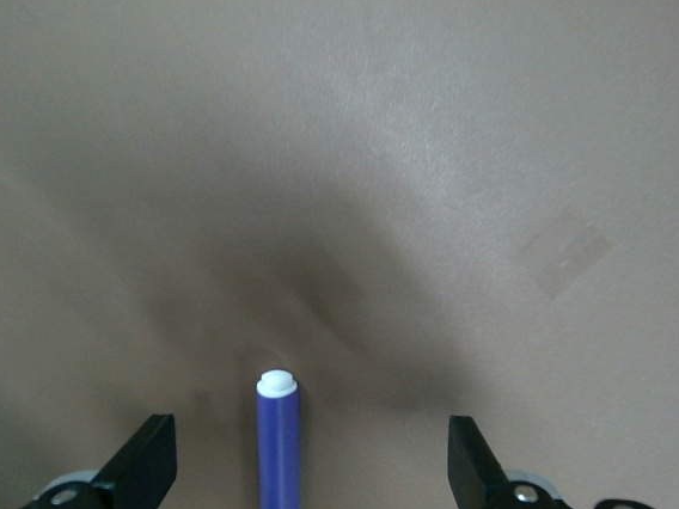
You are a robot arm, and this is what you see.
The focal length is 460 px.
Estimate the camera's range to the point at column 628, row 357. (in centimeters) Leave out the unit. 17.5
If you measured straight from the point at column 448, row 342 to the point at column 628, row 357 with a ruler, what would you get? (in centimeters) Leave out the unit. 6.9
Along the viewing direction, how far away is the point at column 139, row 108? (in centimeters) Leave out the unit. 16.4
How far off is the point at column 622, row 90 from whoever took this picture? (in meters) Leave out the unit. 0.160
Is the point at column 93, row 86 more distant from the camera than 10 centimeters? yes
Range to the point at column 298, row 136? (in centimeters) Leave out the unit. 16.4
